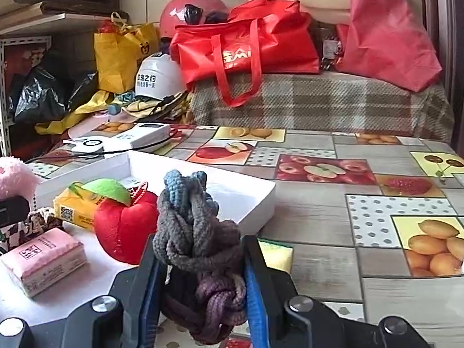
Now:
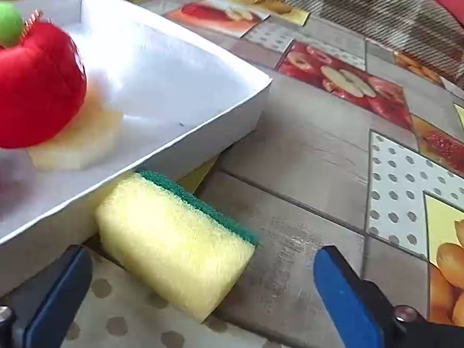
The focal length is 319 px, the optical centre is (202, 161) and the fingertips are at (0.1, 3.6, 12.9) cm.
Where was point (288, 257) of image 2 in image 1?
[312, 267]
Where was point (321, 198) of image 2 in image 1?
[322, 237]
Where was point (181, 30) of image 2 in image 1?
[205, 168]
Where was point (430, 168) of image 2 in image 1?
[393, 201]
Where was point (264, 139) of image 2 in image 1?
[280, 219]
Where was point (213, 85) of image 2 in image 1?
[241, 196]
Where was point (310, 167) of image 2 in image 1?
[311, 225]
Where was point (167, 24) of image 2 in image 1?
[194, 166]
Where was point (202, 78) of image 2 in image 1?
[232, 194]
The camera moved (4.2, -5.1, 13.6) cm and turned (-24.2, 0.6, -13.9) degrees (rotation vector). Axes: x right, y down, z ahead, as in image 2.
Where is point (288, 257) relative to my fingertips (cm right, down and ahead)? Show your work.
Match in image 1: (312, 267)
Lens distortion: too large to triangulate
Estimated depth: about 15.6 cm
Right of the camera: about 4.5 cm
Down from the camera: about 4.9 cm
From the fingertips = (right, down, depth) - fingertips = (4.5, 4.9, 15.6) - (0.1, 3.6, 12.9) = (4.4, 1.3, 2.7) cm
Between the fingers? no
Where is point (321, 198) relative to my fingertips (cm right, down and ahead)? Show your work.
Match in image 1: (322, 237)
Lens distortion: too large to triangulate
Estimated depth: about 19.0 cm
Right of the camera: about 7.5 cm
Down from the camera: about 2.3 cm
From the fingertips = (right, down, depth) - fingertips = (7.5, 2.3, 19.0) - (0.1, 3.6, 12.9) = (7.4, -1.3, 6.1) cm
Between the fingers? no
